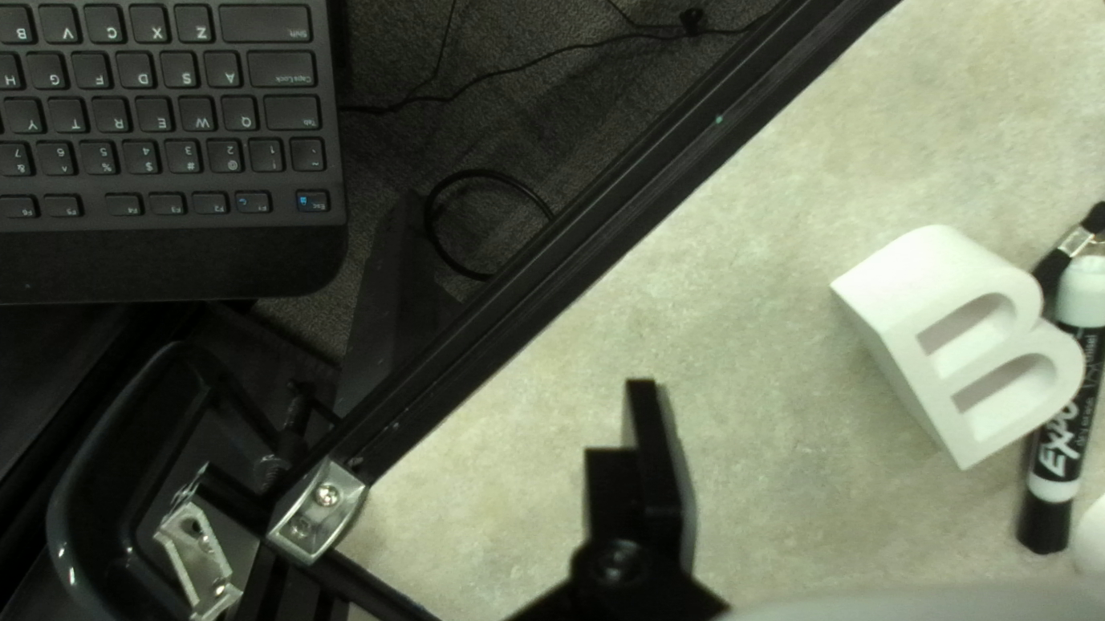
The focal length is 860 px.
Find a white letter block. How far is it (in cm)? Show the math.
Position in the image: (982, 363)
Edge pixels: (899, 237), (1029, 432)
Apparent size = √((1029 - 899)² + (432 - 237)²) = 234 px
True size ≈ 7.5 cm
Depth = focal length × true size / apparent size = 860 × 7.5 / 234 = 27.6 cm
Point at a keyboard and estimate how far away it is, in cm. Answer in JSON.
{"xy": [35, 96], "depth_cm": 39.1}
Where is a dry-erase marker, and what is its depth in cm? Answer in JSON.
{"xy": [1094, 273], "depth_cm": 28.1}
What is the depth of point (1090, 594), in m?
0.081
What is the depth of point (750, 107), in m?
0.261
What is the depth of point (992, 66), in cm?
26.0
